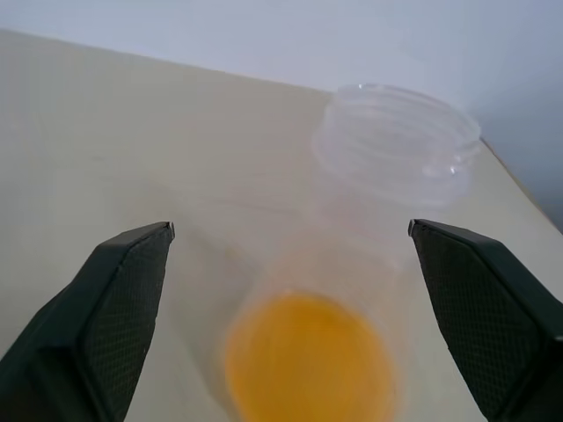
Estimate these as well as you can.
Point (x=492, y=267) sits 3 inches from the camera.
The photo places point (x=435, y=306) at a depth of 3 inches.
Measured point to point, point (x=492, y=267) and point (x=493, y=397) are 1 inch apart.
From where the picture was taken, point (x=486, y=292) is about 3 inches away.
